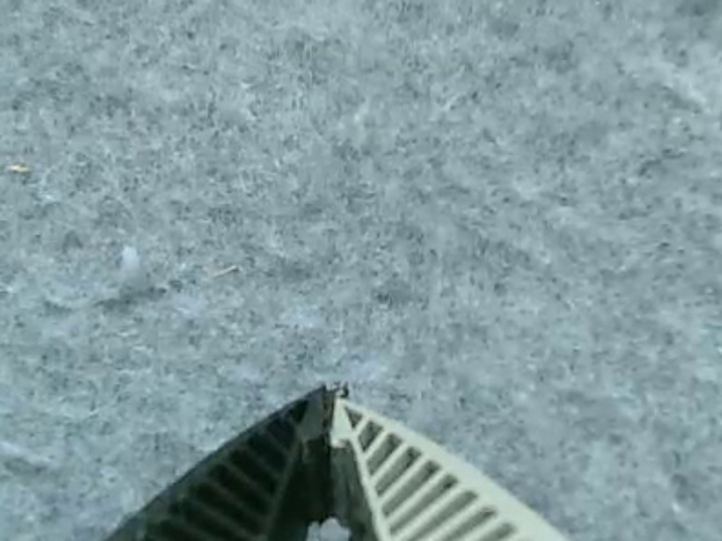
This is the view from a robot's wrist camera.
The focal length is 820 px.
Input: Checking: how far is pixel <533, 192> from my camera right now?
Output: 135 millimetres
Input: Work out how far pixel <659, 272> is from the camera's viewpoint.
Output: 131 millimetres
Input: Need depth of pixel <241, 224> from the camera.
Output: 141 millimetres
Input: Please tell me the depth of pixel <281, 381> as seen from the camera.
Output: 137 millimetres
